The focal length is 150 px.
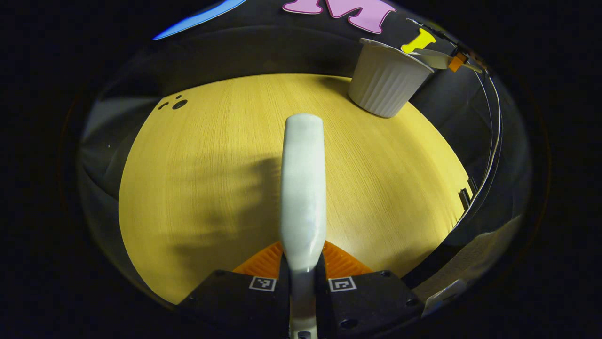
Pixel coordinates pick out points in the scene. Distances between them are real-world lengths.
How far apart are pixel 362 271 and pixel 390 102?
0.414m

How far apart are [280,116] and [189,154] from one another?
0.665ft

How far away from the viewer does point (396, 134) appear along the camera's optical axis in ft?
1.097

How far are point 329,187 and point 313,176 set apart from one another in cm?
12.5

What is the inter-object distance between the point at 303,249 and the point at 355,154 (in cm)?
23.1

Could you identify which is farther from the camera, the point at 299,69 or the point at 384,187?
the point at 299,69

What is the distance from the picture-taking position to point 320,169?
121 millimetres

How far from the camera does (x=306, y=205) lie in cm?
10.6

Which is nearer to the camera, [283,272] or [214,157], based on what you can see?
[283,272]

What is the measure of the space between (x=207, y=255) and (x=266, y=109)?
33.5cm

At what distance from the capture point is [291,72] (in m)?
0.404

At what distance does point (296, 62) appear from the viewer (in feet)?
1.149

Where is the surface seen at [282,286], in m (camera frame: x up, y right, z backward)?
(-0.078, -0.011, -0.066)

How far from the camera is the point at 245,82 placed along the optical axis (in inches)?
14.02

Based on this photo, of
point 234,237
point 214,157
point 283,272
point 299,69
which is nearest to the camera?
point 283,272

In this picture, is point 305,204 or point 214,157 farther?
point 214,157

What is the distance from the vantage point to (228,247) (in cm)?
16.7

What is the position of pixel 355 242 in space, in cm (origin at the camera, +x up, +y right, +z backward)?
(-11.9, 8.3, -19.6)

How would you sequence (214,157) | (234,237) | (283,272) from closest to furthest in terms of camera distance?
(283,272), (234,237), (214,157)

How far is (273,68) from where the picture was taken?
36.6 centimetres

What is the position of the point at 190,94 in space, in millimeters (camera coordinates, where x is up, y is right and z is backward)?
(276, -344, -310)

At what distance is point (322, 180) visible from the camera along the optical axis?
4.66 inches

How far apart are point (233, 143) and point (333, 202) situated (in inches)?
8.12
